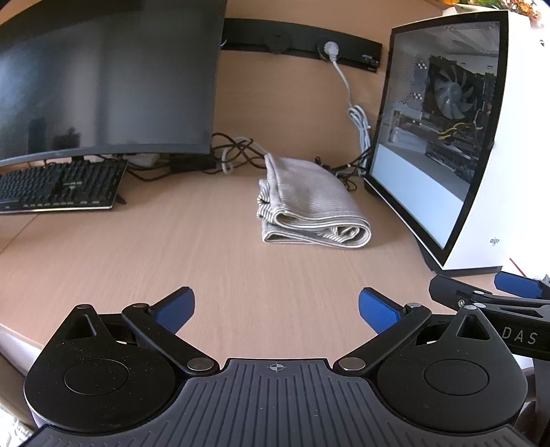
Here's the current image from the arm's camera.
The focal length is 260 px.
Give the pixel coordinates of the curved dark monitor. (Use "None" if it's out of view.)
(x=102, y=82)
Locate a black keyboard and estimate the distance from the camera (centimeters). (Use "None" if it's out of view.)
(x=58, y=187), 37.9 cm
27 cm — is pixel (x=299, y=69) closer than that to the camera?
no
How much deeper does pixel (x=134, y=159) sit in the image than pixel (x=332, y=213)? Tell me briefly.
It's 18.2 cm farther away.
